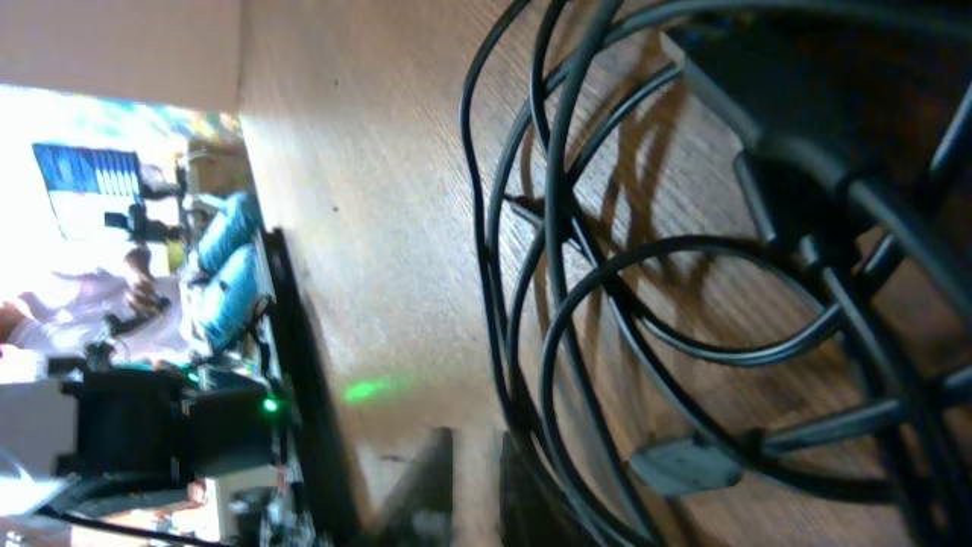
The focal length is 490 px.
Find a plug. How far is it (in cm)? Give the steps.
Pixel: (684, 459)
Opposite edges: (680, 437), (691, 492)
Apparent size = √((691 − 680)² + (492 − 437)²) = 56 px
Actual size ≈ 1.3 cm
Depth = focal length × actual size ÷ apparent size = 490 × 1.3 ÷ 56 = 11.4 cm
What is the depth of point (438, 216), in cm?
20.6
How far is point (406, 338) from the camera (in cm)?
24.0
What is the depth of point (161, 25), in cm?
63.0
